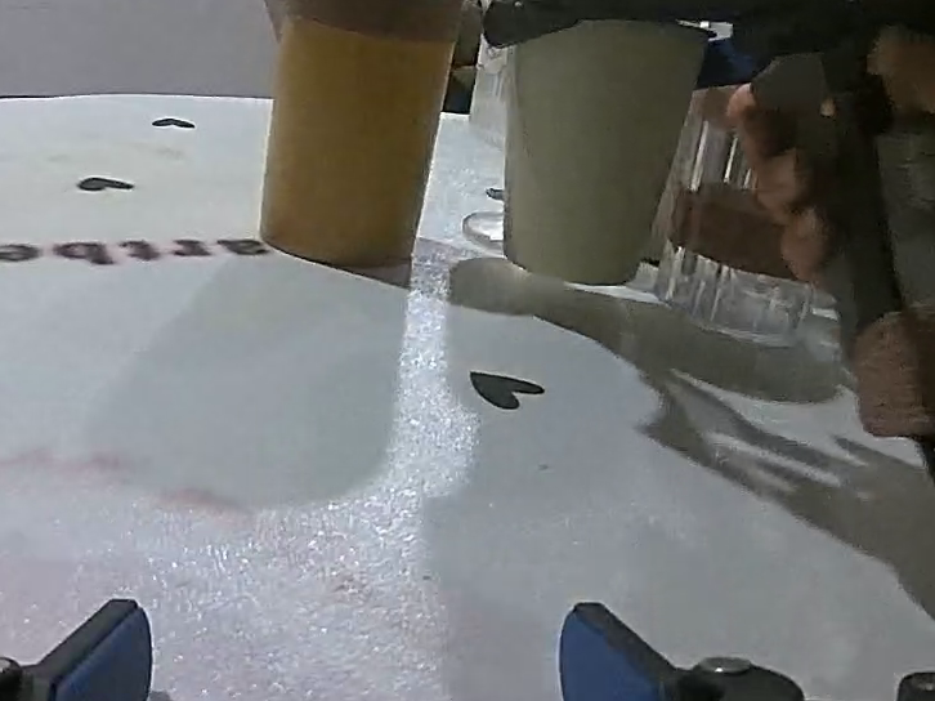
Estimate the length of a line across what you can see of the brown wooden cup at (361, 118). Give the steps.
Actual size ≈ 6.8 cm
Edge pixels: (273, 103), (436, 132)
Apparent size = √((436 - 273)² + (132 - 103)²) = 166 px
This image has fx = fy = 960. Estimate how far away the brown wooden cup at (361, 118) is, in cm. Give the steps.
Distance from the camera = focal length × actual size / apparent size = 960 × 6.8 / 166 = 39.3 cm
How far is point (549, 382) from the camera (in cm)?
31.5
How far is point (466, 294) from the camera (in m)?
0.381
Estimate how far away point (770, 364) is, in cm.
36.7
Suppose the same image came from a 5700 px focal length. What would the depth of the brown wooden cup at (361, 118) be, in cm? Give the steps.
Distance from the camera = focal length × actual size / apparent size = 5700 × 6.8 / 166 = 233.5 cm
